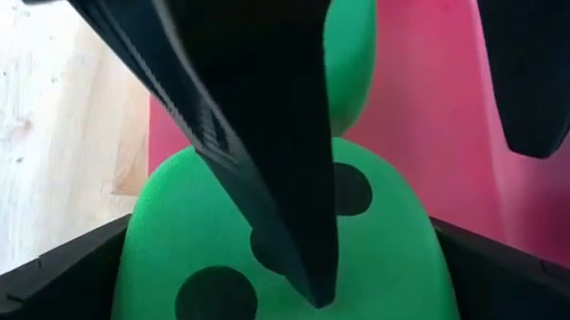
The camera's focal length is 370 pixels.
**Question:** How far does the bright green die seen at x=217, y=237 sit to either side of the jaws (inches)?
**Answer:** 0.6 to the left

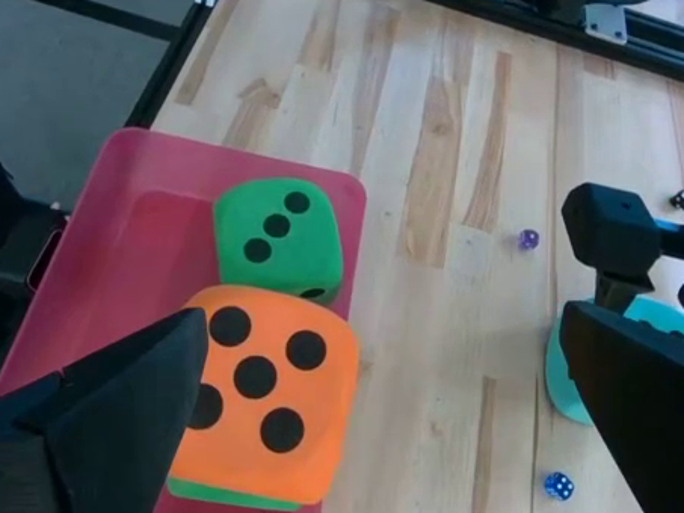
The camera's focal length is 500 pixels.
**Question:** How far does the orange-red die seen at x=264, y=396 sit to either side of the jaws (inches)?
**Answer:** 1.7 to the left

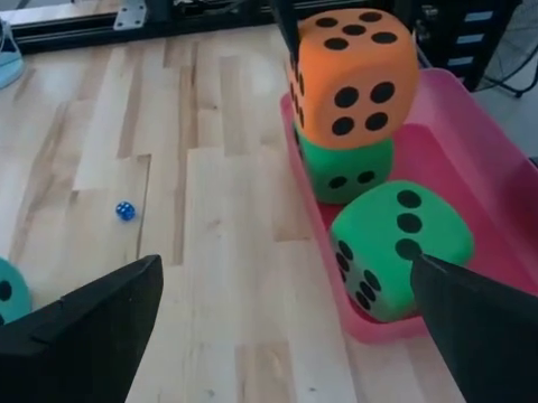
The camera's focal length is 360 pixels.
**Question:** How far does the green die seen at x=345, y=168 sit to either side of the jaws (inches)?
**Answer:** 2.7 to the right

